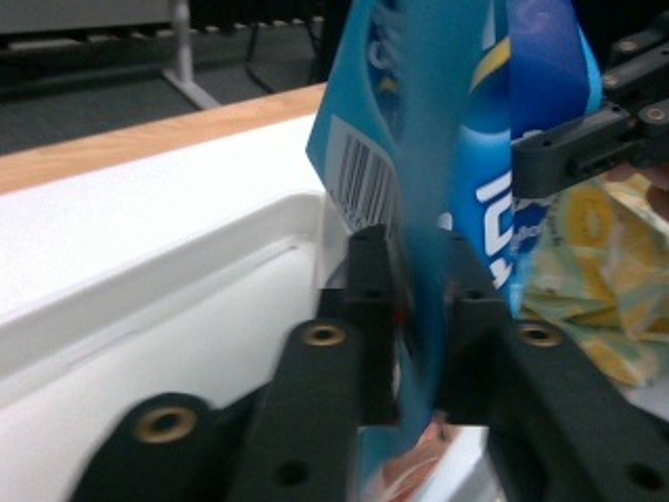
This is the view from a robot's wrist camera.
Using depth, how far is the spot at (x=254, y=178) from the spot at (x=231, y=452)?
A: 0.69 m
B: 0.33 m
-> B
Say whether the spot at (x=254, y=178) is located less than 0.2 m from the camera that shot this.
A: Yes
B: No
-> B
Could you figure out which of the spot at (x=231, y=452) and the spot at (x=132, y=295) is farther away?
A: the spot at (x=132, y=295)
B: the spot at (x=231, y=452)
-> A
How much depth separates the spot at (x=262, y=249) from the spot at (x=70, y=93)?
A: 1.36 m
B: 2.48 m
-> A
